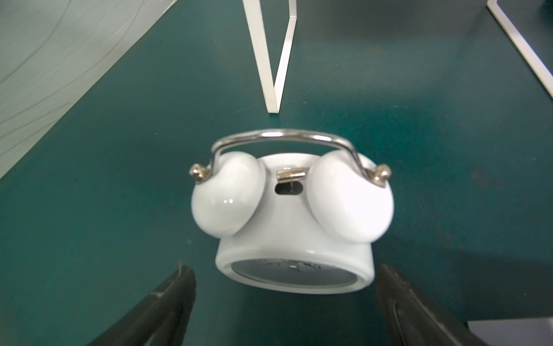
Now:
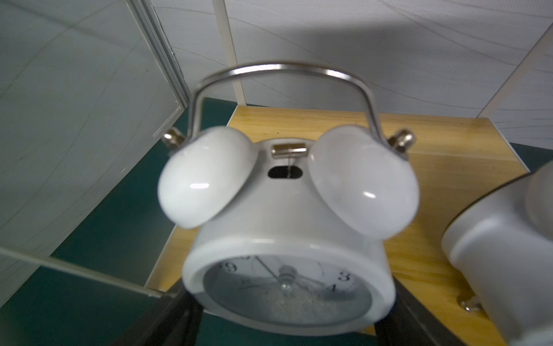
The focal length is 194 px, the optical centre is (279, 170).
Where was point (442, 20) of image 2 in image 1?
out of view
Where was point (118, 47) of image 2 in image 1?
out of view
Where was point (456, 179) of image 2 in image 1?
out of view
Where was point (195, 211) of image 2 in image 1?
moved
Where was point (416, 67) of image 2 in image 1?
out of view
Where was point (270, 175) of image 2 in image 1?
moved
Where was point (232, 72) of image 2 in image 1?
moved
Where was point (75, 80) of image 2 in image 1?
out of view
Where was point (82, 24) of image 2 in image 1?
out of view
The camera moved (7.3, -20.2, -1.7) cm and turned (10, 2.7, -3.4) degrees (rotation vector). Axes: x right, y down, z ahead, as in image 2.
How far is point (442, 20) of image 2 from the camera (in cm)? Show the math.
In image 1: out of view, so can't triangulate
Depth ~ 31.5 cm
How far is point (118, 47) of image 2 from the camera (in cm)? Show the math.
In image 1: out of view, so can't triangulate
Depth ~ 39.6 cm
